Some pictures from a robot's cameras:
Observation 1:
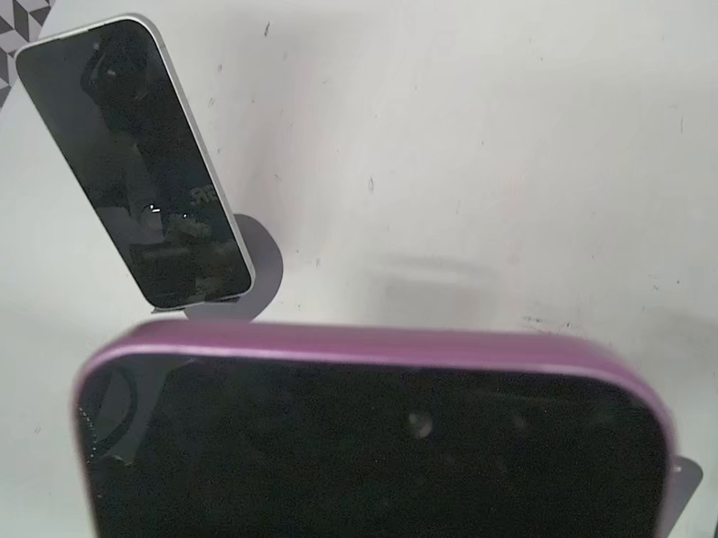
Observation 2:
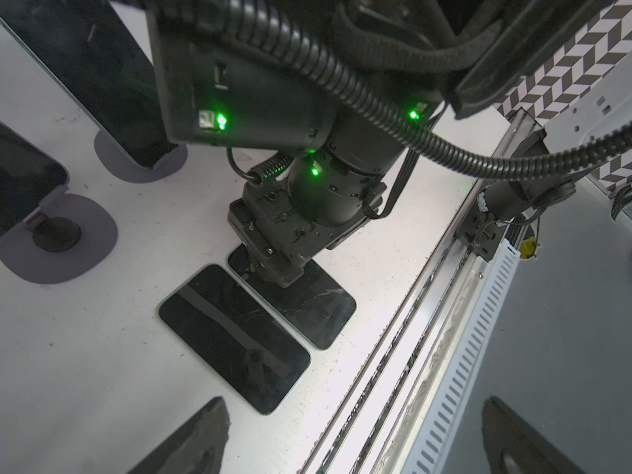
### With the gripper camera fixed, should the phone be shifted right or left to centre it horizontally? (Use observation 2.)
right

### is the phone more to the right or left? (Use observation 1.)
left

